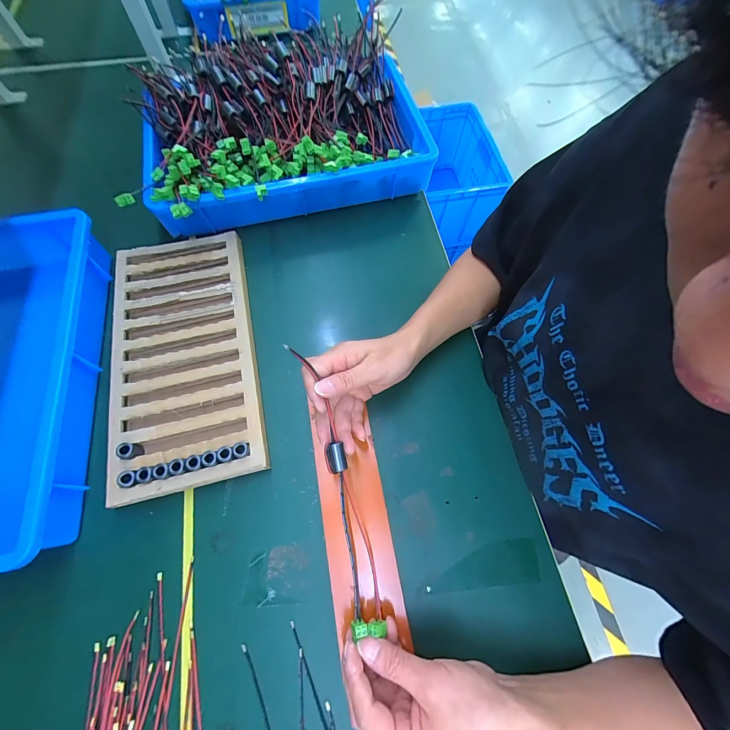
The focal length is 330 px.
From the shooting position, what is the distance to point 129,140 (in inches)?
19.77

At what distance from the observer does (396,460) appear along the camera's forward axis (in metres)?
0.40

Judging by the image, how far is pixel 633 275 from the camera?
22.5 cm

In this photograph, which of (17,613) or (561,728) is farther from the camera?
(17,613)

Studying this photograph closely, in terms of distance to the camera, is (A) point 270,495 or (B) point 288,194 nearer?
(A) point 270,495

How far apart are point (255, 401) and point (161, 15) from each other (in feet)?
2.45

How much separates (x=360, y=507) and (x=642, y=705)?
27.9 centimetres

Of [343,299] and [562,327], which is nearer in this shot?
[562,327]

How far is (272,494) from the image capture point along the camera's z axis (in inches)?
15.06

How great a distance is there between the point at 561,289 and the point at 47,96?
3.099 ft

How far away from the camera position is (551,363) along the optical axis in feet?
0.97

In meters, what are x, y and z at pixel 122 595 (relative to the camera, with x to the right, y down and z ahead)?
(-0.253, 0.240, 0.344)

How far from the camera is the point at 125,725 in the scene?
11.88 inches

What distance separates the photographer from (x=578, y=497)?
296 mm

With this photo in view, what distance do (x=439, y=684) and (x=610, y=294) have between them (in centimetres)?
32.3

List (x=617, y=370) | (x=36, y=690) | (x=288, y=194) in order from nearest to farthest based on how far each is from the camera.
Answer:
(x=617, y=370)
(x=36, y=690)
(x=288, y=194)

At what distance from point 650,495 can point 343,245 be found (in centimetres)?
46.2

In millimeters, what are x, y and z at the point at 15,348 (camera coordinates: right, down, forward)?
(-464, -22, 437)

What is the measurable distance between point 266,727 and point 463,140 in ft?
4.53

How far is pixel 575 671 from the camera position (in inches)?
11.88

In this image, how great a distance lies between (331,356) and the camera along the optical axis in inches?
13.49

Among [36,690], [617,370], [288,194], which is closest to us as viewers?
[617,370]

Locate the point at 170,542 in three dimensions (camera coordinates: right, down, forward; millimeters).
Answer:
(-215, 196, 364)
